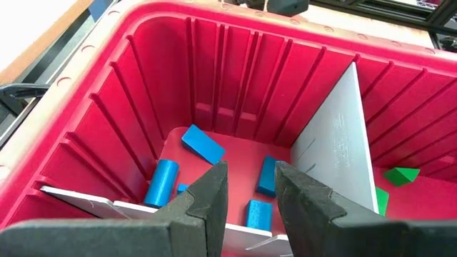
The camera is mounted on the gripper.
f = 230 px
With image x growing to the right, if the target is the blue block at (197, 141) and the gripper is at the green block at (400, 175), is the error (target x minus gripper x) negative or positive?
negative
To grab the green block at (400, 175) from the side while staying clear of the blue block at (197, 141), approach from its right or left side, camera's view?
right
